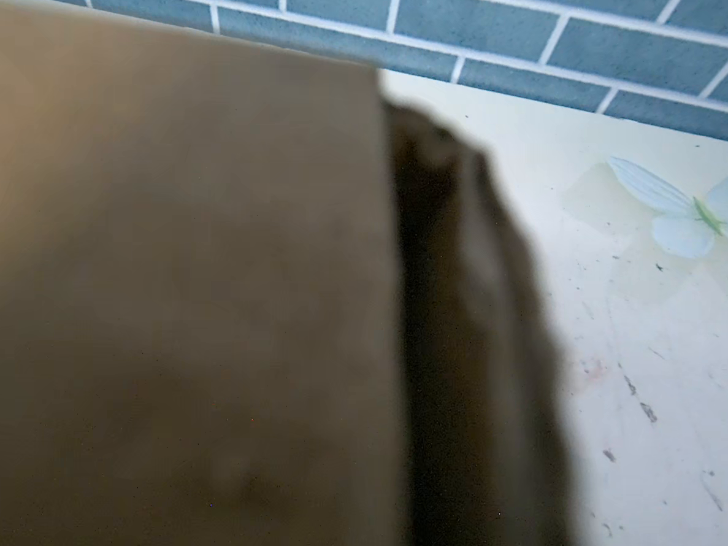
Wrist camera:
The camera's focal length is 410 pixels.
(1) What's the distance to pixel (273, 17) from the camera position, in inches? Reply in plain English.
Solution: I'd say 14.2in.
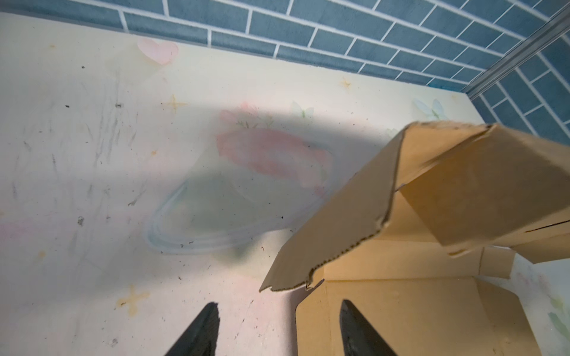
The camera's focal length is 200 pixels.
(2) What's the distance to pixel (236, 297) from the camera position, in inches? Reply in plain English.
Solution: I'd say 8.0in.
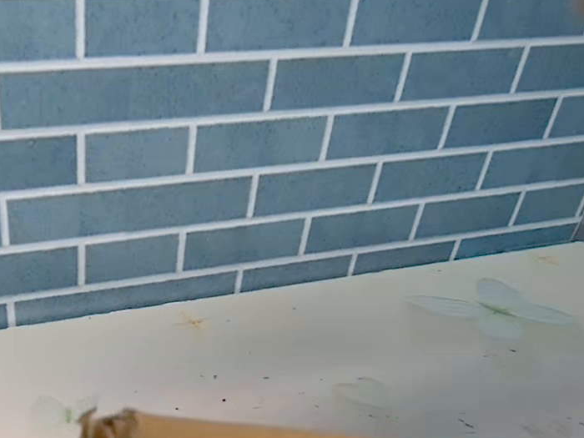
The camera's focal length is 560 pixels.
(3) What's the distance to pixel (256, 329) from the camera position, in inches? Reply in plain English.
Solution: I'd say 18.0in.
